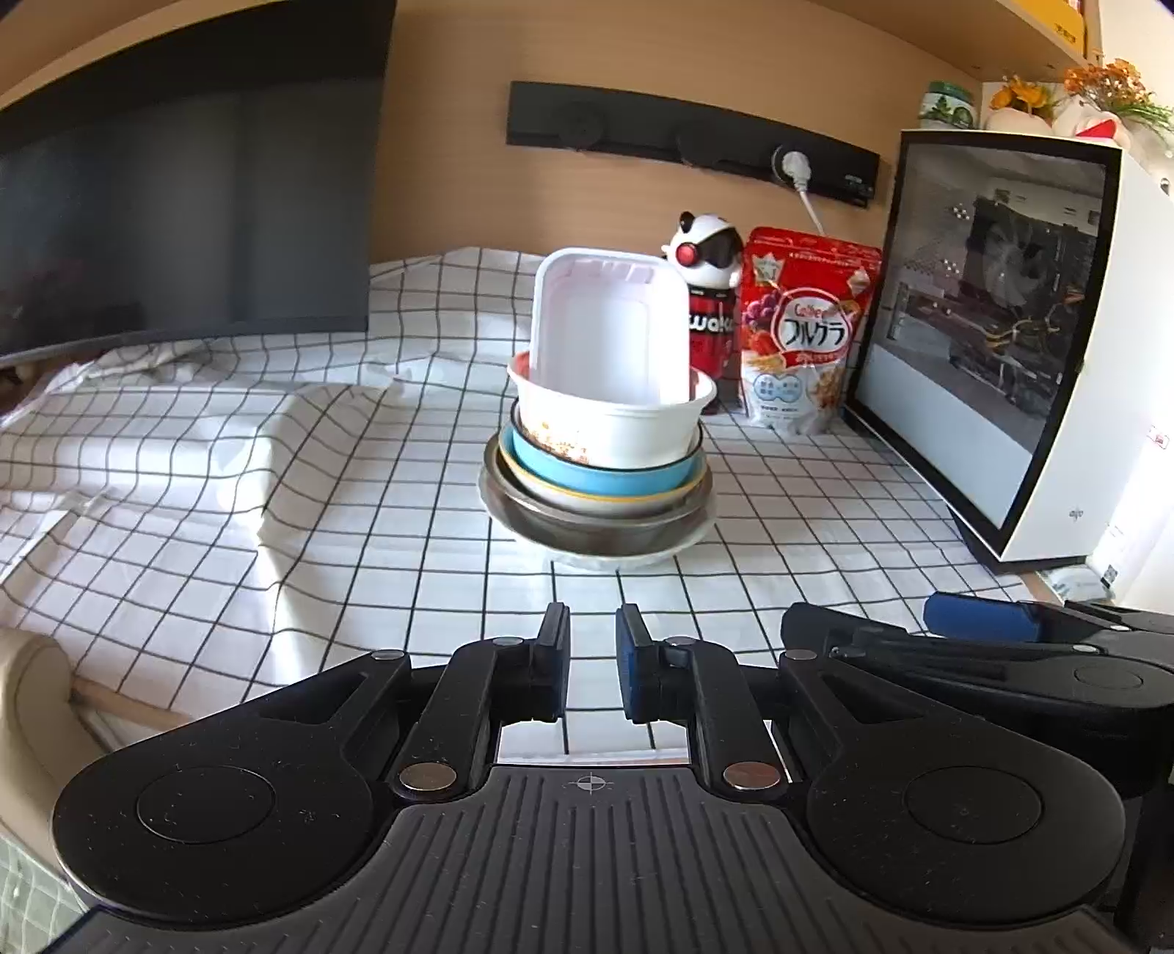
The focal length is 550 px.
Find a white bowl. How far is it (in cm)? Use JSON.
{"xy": [577, 428], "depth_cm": 33.7}
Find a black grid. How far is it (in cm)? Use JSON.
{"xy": [226, 518], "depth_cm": 38.9}
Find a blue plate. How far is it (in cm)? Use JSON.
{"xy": [580, 478], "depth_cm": 35.0}
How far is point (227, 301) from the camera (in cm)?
51.6
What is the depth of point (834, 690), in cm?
8.2
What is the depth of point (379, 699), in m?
0.077
